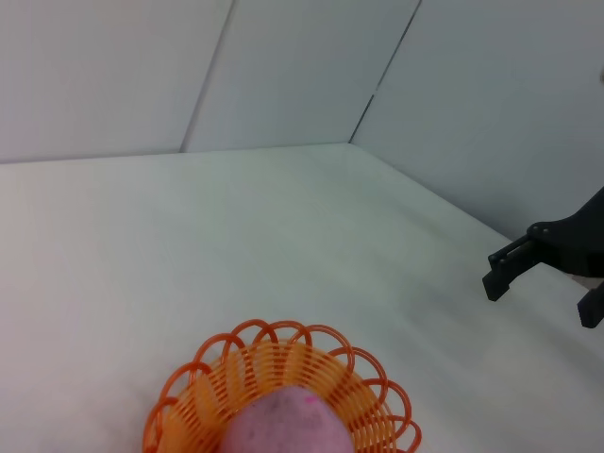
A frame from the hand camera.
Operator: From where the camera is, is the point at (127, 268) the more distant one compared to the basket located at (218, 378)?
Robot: yes
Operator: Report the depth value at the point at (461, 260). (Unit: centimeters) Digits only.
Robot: 71.5
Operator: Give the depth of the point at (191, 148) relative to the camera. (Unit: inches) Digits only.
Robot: 25.5
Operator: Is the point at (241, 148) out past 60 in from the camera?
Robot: no
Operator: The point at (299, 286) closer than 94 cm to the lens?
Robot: yes
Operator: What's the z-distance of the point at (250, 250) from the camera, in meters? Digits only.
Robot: 0.528
